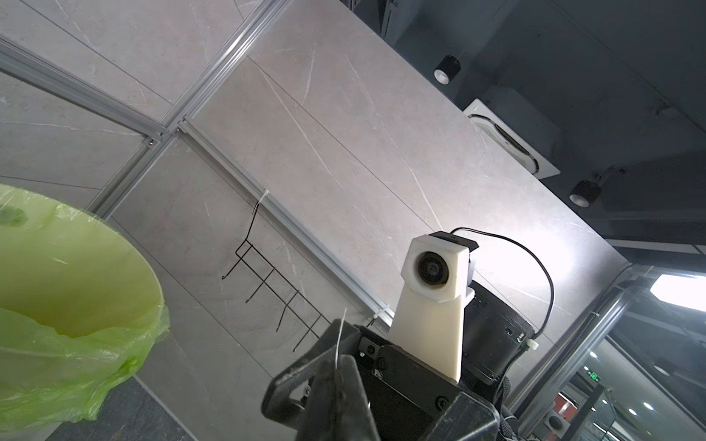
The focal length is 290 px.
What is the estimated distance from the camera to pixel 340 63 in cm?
70.1

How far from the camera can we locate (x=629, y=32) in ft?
6.793

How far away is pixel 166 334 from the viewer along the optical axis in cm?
40.1

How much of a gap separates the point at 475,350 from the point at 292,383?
15.0 cm

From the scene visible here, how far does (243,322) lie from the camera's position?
68.2 centimetres

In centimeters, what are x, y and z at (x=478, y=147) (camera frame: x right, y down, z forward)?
(29.8, -16.4, 70.1)

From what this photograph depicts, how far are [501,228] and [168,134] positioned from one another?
0.826m

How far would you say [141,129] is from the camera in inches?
23.02

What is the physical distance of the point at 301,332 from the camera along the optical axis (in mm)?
684

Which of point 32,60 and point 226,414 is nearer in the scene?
point 32,60

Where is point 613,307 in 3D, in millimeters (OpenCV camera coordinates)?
(578, 181, 673)

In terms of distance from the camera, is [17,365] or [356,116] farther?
[356,116]

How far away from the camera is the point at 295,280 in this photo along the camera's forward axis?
0.687 m

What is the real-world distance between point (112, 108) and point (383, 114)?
561mm

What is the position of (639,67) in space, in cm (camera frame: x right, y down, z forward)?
(207.4, -103.8, 217.8)

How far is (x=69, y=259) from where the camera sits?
1.321 ft

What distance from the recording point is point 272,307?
26.94 inches

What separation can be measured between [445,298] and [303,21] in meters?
0.759

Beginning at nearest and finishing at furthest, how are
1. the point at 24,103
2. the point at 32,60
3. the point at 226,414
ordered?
the point at 32,60 < the point at 24,103 < the point at 226,414

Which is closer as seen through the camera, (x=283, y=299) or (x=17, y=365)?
(x=17, y=365)

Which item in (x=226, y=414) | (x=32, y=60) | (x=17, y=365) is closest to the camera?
(x=17, y=365)

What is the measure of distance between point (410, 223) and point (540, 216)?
30.5 centimetres

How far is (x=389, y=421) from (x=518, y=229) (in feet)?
2.129
